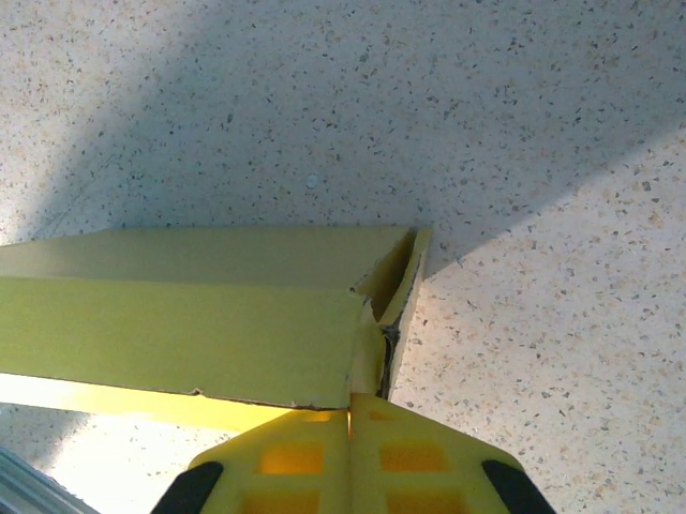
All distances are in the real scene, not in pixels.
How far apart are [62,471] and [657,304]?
1.313 feet

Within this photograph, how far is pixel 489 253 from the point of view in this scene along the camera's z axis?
8.56 inches

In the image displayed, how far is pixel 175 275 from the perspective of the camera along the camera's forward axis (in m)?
0.13

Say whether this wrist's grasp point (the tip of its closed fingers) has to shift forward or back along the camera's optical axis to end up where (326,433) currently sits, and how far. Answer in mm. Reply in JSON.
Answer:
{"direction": "back", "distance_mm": 20}

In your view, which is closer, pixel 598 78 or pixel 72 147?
pixel 598 78

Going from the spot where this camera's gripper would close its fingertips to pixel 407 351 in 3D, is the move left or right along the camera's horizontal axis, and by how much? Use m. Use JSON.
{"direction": "right", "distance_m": 0.034}

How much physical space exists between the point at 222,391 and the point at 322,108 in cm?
18.4

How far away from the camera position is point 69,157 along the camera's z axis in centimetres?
28.1

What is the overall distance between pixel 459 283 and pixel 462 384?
0.183 feet

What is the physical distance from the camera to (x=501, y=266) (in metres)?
0.22

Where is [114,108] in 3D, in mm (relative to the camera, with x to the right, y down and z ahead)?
(-149, -99, 269)

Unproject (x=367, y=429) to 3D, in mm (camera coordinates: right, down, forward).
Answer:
(4, 29, 73)

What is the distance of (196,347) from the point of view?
0.10 meters

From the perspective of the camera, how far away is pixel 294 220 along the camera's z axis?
0.800 feet

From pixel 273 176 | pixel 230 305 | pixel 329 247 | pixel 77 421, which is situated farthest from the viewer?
pixel 77 421

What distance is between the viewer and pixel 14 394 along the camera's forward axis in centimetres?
11.1

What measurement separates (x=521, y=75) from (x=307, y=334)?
181 millimetres

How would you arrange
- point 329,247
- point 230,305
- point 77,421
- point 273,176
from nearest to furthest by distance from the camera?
1. point 230,305
2. point 329,247
3. point 273,176
4. point 77,421

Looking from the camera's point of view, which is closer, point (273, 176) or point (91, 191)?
point (273, 176)

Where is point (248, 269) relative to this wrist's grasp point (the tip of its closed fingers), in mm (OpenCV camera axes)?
(-32, -32, 39)

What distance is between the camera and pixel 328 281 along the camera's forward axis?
11.6 centimetres

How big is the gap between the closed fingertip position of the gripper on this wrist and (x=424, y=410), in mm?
155

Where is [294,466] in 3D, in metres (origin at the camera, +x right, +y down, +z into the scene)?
(-0.009, 0.035, 0.071)

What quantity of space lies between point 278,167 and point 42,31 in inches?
7.66

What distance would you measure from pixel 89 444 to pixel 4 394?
0.23m

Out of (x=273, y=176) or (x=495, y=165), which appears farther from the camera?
(x=273, y=176)

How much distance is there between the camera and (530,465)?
22.2 centimetres
